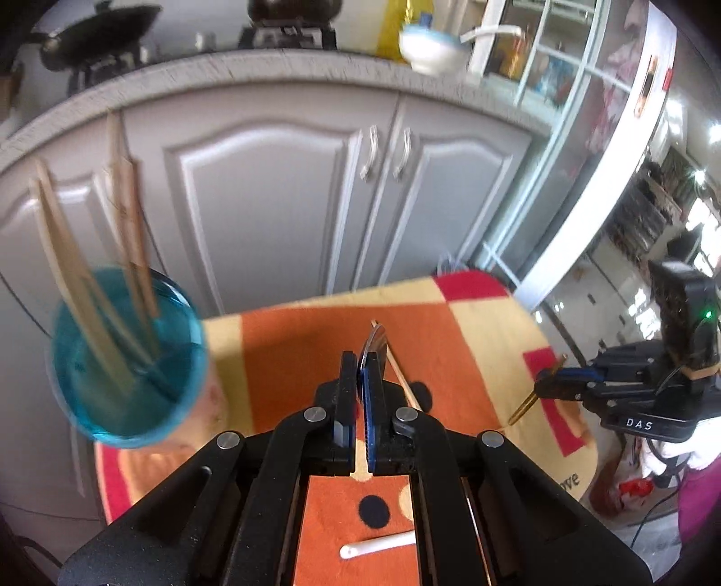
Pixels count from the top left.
Prompt: Between the point at [524, 265] and the point at [311, 125], how far is it (metres)? Leave out the unit.
Response: 0.999

Prompt: Looking at this photo, what's the depth of the point at [311, 125] (metres)? Leave out the unit.
Response: 0.376

Prompt: What's the depth to the point at [231, 175] (metres)? Leave out the unit.
Response: 0.386

Prompt: Distance of the point at [384, 431] from the lens (metres)? Leave out the unit.
Response: 0.077

Prompt: Depth of the point at [451, 259] from the viewer (metres)? Leave out the unit.
Response: 0.793

Prompt: Identify the one closer to the camera: the point at [524, 265] or the point at [472, 356].
Response: point at [472, 356]

